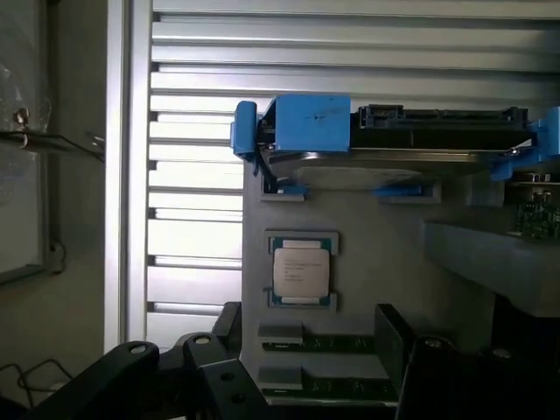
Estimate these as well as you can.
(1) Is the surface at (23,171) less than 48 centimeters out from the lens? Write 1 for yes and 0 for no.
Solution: 0
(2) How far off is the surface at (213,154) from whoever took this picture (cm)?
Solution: 28.3 centimeters
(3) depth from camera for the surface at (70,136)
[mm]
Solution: 1095 millimeters
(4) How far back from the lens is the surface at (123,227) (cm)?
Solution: 28.9 centimeters
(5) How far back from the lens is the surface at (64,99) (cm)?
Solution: 108.6 centimeters
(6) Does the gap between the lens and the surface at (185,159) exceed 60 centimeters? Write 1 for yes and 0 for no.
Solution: 0
